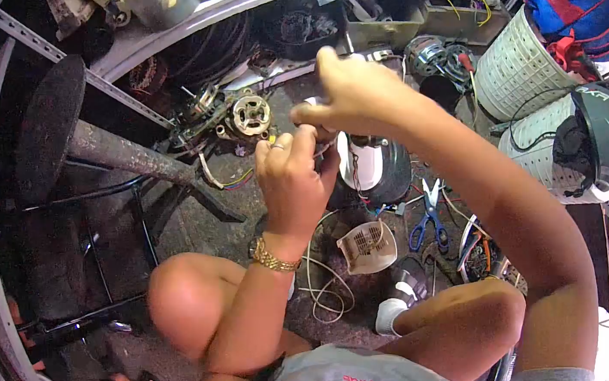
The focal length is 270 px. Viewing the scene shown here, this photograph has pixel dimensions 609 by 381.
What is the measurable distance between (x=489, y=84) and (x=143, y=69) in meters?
0.94

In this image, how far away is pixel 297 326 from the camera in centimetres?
69.7

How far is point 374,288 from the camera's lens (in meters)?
0.69

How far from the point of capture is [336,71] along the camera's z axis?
22.9cm

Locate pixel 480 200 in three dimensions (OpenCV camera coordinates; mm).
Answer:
(140, 7, 180)

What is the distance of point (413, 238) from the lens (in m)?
0.69

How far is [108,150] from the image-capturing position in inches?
14.08

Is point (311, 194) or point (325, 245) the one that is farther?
point (325, 245)

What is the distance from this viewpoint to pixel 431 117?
18.3 centimetres

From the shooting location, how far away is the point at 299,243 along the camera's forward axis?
290 millimetres

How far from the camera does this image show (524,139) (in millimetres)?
517

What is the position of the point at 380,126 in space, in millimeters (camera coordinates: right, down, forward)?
(61, -53, 206)

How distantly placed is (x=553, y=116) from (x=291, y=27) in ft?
2.29

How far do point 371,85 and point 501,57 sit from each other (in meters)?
0.61

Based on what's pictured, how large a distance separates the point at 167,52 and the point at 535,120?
0.94 metres

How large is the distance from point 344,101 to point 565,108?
1.856 feet

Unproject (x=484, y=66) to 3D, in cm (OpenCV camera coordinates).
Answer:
(51.2, -37.5, 58.7)

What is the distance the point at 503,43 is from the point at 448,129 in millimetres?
612

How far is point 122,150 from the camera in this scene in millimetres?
407
